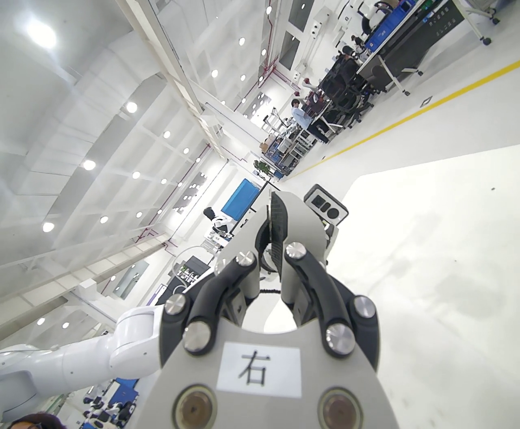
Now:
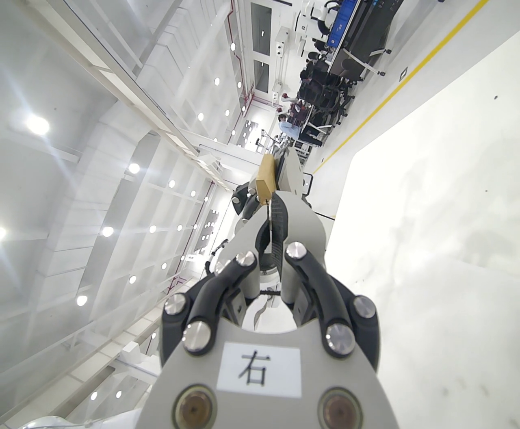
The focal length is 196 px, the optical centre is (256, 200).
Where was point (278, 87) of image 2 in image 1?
[302, 68]
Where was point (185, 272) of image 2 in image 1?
[158, 226]
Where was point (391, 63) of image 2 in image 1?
[418, 85]
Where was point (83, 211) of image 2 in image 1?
[68, 137]
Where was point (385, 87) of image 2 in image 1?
[405, 107]
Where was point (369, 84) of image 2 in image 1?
[391, 99]
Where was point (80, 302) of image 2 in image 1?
[46, 228]
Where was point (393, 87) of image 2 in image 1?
[413, 111]
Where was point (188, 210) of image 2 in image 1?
[177, 166]
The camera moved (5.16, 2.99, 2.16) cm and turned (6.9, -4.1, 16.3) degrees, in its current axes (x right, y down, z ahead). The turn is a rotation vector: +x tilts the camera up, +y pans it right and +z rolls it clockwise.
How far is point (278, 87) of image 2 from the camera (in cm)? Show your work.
Match in image 1: (302, 68)
Lens distortion: small
Corrected for the turn = (302, 68) rotated by (-6.9, 4.1, -16.3) degrees = (279, 90)
Disparity in y = 90 - 87 = 3 px, too small to triangulate
Depth: about 635.6 cm
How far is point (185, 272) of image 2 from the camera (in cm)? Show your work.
Match in image 1: (158, 226)
Lens distortion: small
Corrected for the turn = (158, 226) rotated by (-6.9, 4.1, -16.3) degrees = (186, 274)
Disparity in y = 274 - 272 = 2 px, too small to triangulate
Depth: about 628.3 cm
